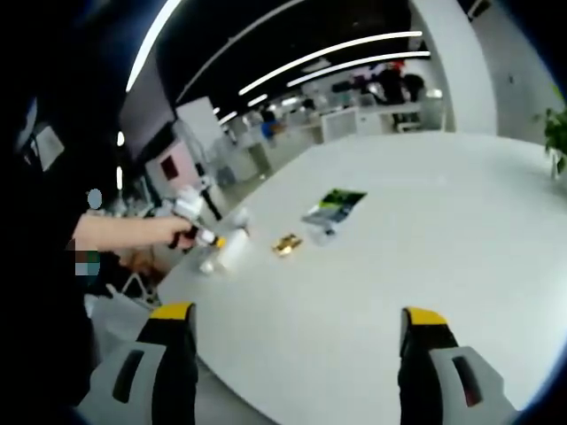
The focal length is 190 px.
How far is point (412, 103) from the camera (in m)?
2.268
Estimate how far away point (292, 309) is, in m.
0.278
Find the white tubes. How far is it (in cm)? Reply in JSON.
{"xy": [232, 252], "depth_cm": 44.9}
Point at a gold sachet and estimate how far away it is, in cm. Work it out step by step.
Position in the image: (285, 244)
Opposite edges: (276, 253), (296, 235)
Size in pixels = √((296 - 276)² + (253 - 235)²) = 27 px
Physical size ≈ 6.1 cm
Depth = focal length · physical size / size in pixels = 190 · 6.1 / 27 = 42.9 cm
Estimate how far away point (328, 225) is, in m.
0.422
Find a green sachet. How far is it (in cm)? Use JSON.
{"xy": [335, 205], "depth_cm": 47.6}
